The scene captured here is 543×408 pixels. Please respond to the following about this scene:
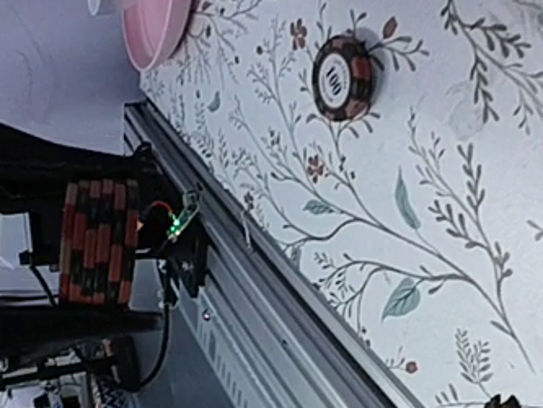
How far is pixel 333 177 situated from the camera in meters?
0.293

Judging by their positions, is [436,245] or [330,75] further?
[330,75]

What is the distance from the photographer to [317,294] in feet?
1.045

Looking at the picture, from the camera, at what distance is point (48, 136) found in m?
0.678

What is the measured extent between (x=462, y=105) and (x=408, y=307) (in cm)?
9.5

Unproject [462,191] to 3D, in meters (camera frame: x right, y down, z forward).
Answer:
(0.075, -0.004, 0.212)

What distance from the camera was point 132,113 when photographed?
67.8cm

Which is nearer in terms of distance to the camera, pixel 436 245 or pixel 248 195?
pixel 436 245

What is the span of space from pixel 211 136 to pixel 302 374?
0.666ft

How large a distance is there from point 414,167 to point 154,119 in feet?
1.390

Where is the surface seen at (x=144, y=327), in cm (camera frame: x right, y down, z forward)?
(-3.7, 3.6, 15.8)

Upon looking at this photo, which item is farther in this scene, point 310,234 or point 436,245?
point 310,234

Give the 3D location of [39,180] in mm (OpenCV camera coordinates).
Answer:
(-70, -6, 159)

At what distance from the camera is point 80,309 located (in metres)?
0.148

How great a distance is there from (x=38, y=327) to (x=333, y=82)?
0.176m

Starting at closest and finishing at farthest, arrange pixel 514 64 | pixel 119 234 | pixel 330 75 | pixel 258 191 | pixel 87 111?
pixel 119 234 → pixel 514 64 → pixel 330 75 → pixel 258 191 → pixel 87 111

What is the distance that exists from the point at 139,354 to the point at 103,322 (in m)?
0.664

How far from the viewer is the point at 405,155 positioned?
0.239m

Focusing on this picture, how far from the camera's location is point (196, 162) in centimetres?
48.3

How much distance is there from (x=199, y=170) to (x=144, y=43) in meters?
0.156

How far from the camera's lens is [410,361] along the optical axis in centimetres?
24.9

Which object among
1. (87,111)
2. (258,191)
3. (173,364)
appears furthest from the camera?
(87,111)

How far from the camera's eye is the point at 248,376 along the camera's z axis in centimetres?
41.6
